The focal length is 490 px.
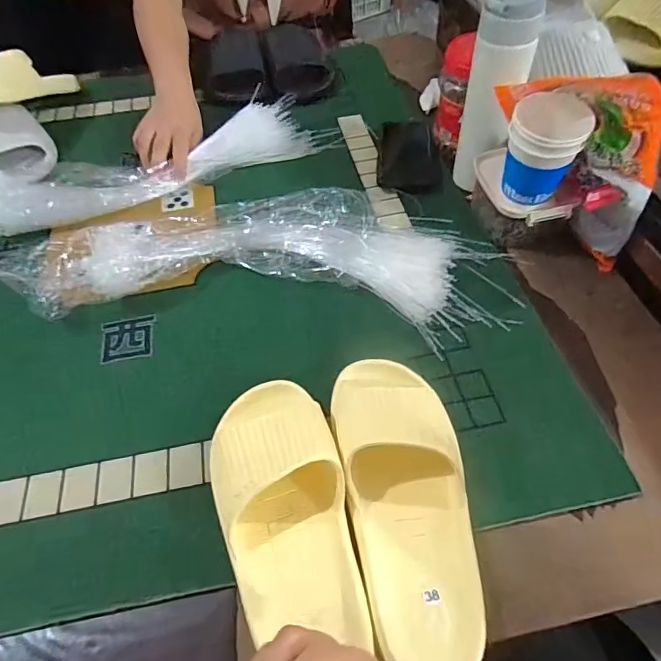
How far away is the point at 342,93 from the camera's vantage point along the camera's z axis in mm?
819

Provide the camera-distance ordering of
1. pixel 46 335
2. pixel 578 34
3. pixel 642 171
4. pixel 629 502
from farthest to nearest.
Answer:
pixel 46 335 → pixel 578 34 → pixel 642 171 → pixel 629 502

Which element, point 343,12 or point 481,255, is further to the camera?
point 343,12

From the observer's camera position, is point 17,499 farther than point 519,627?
Yes

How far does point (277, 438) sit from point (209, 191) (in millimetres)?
426

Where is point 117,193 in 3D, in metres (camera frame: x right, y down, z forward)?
(-0.274, -0.176, 0.624)

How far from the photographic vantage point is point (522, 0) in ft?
1.61

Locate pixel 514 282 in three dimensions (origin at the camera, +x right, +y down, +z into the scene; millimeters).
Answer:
(202, -52, 535)

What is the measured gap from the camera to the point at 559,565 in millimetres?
380

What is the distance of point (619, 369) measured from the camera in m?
0.48

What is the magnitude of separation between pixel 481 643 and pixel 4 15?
192.3 cm

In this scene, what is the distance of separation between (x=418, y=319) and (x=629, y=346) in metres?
0.21

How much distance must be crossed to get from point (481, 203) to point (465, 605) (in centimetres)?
44.9

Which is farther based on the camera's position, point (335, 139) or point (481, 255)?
point (335, 139)

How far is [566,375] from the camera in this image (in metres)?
0.48

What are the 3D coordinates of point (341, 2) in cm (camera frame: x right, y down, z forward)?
(2.6, -78.1, 115.3)

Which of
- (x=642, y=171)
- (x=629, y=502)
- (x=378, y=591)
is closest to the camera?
(x=378, y=591)

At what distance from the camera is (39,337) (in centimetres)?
70.6

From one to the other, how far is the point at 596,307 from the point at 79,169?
691 mm

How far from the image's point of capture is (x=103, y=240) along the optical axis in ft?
1.73

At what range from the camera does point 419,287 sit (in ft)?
1.69

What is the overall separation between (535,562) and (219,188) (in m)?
0.59

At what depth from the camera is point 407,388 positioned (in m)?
0.42
